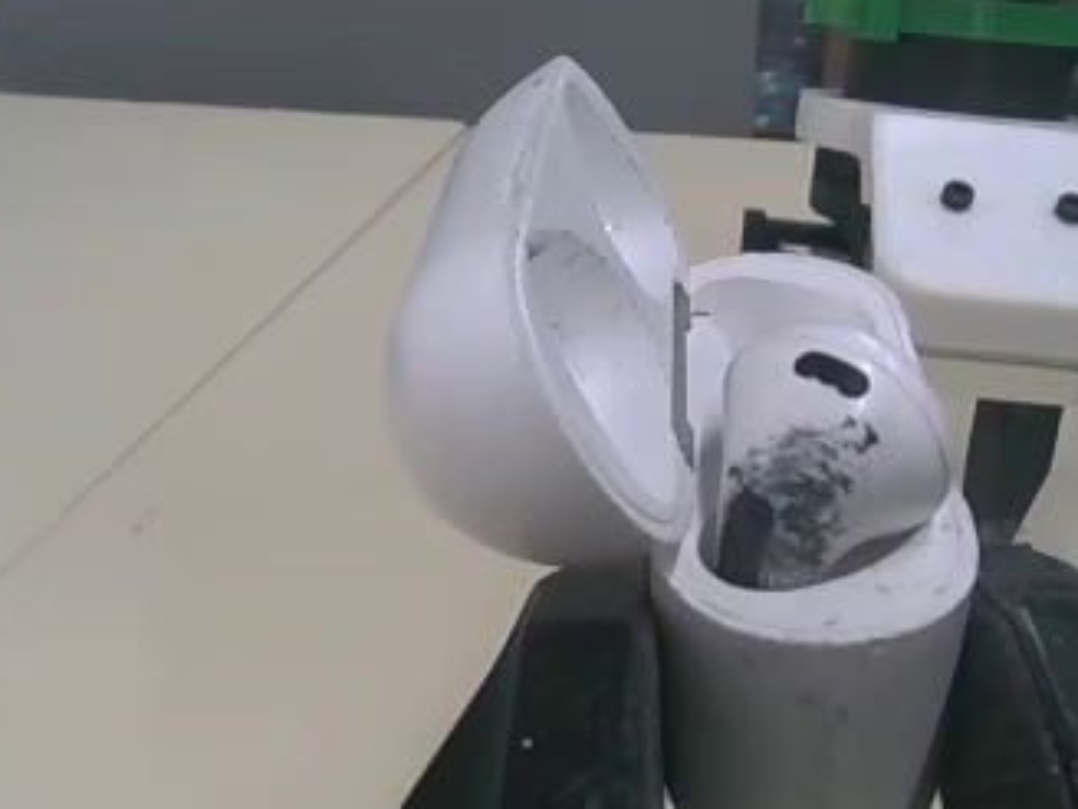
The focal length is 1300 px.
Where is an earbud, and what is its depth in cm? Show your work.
Pixel: (833, 435)
Opposite edges: (833, 572), (840, 325)
Span in the image = sqrt((840 - 833)^2 + (572 - 325)^2) = 247 px
Actual span ≈ 1.6 cm
Depth = focal length * actual span / span in the image = 1300 * 1.6 / 247 = 8.4 cm
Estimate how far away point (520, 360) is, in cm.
7.2
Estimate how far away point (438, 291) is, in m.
0.075
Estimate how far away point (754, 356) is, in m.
0.082
